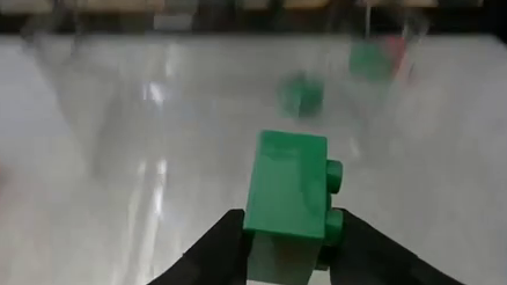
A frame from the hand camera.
width (the small green brick) (inches) = 1
viewer distance to the small green brick (inches) = 4
